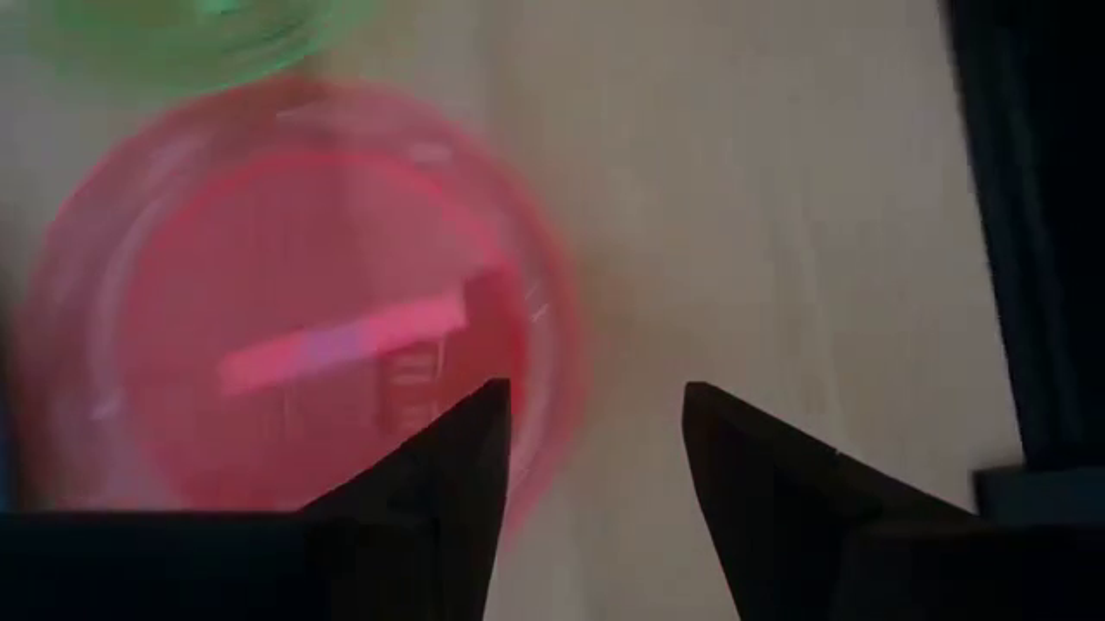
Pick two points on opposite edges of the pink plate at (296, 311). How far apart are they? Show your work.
True size ≈ 16.4 cm
Edge pixels: (29, 287), (578, 308)
Size in pixels = √((578 - 29)² + (308 - 287)²) = 549 px
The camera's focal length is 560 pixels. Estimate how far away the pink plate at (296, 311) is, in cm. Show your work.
Distance from the camera = focal length · true size / size in pixels = 560 · 16.4 / 549 = 16.7 cm
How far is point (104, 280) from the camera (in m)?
0.166
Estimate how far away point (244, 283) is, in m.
0.169
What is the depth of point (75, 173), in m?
0.165
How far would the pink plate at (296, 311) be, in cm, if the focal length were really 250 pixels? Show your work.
Distance from the camera = focal length · true size / size in pixels = 250 · 16.4 / 549 = 7.5 cm
